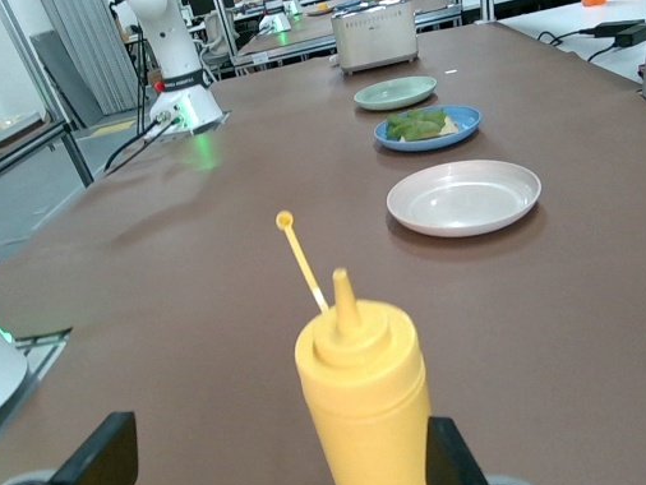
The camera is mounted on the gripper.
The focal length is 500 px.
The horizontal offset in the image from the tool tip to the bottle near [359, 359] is 0.030 m to the right.
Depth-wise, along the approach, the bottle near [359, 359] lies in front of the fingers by 0.059 m.
